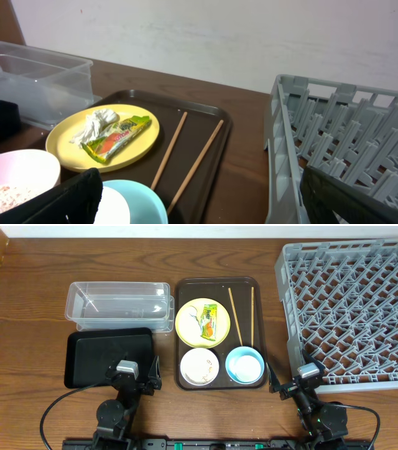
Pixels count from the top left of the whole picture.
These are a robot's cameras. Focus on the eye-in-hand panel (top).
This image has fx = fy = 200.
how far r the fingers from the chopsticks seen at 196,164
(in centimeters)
23.4 cm
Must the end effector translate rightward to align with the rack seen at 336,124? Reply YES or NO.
YES
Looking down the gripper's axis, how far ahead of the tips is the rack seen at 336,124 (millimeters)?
275 mm
